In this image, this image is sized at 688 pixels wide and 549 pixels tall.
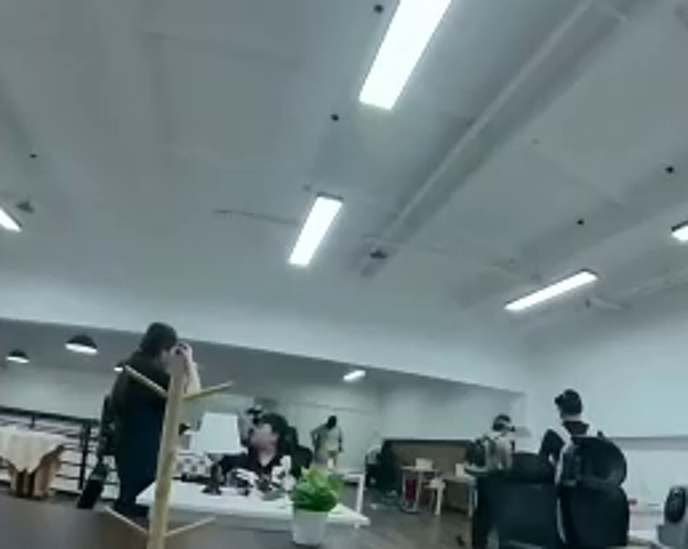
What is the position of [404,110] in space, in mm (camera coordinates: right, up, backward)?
(487, 1312, -3356)

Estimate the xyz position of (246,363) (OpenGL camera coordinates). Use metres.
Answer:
(-1.362, -1.225, -5.497)

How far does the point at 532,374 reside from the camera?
589.3 cm

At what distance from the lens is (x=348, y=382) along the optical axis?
227.81 inches

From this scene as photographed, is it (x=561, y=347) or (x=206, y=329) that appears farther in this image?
(x=561, y=347)

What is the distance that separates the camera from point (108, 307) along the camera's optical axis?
446.8cm

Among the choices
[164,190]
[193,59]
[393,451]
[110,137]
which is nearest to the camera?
[193,59]

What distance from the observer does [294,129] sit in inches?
143.04

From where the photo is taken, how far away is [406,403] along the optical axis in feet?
18.93

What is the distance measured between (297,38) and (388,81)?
1.07 meters

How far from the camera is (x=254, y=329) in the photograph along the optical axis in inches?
195.84

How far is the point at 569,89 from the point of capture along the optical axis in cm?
262.4

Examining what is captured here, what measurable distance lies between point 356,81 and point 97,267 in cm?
365.3

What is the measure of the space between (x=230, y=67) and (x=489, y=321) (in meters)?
4.99

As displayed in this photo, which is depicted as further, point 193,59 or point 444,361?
point 444,361

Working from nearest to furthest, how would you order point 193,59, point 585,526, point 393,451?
point 585,526, point 193,59, point 393,451

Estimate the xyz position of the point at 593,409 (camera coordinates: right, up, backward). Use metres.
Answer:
(3.340, -1.550, -4.852)

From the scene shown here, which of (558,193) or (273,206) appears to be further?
(273,206)

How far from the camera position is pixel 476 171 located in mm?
3594

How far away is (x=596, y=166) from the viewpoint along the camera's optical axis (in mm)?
3416

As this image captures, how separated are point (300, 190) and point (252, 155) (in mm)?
672

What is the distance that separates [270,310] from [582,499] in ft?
14.20

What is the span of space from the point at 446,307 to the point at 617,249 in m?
2.48
